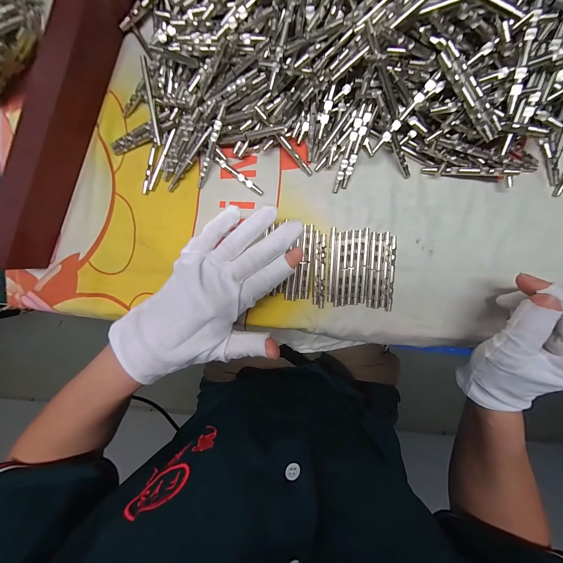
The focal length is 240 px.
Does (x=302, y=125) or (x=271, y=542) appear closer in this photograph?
(x=271, y=542)

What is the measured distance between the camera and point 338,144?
20.5 centimetres

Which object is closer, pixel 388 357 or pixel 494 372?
pixel 494 372

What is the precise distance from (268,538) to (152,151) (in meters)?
0.30

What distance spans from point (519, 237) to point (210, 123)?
283 millimetres

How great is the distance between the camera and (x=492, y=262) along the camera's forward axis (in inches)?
8.33

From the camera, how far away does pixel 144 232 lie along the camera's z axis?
0.23m

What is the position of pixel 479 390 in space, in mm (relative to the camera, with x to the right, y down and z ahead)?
(169, 94, 204)

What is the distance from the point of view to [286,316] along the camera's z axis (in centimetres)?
23.0

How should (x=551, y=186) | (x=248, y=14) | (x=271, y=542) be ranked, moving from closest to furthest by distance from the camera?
(x=271, y=542) → (x=248, y=14) → (x=551, y=186)

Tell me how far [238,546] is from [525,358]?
213 millimetres

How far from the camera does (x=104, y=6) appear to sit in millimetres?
195

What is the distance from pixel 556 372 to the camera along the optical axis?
16.1 cm

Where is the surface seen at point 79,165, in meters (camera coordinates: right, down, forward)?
(-0.197, -0.113, 0.233)

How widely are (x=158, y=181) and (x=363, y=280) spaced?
0.705 feet

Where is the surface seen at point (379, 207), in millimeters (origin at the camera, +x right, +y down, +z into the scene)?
(89, -67, 214)

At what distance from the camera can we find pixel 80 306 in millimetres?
244

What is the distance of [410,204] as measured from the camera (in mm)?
212

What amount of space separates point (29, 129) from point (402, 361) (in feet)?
2.42

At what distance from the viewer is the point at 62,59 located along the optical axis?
0.19m

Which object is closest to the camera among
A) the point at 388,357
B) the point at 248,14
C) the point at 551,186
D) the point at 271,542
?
the point at 271,542

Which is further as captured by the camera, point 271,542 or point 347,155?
point 347,155

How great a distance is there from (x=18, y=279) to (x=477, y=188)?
0.45 metres
